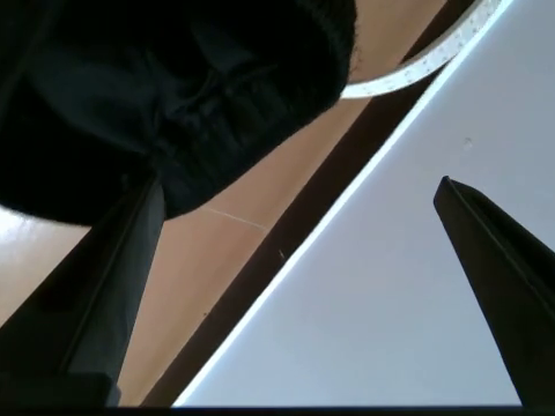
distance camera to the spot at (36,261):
0.646 meters.
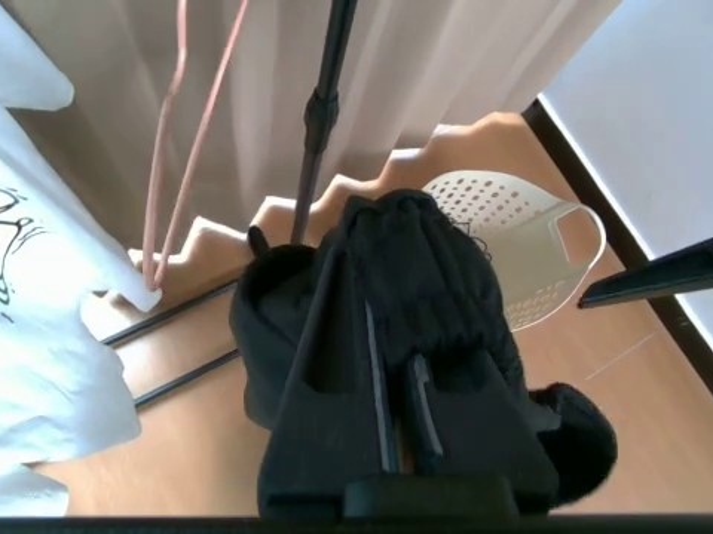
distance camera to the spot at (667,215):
1.348 meters.
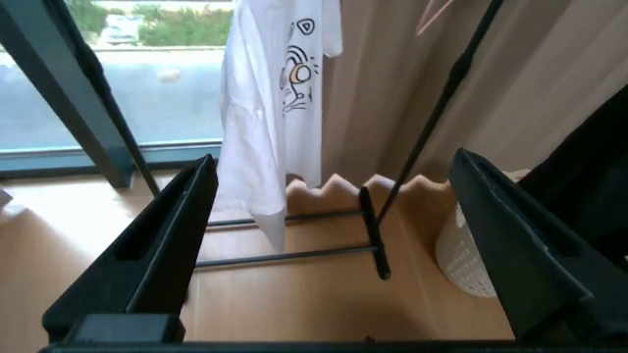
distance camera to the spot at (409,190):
1.515 meters.
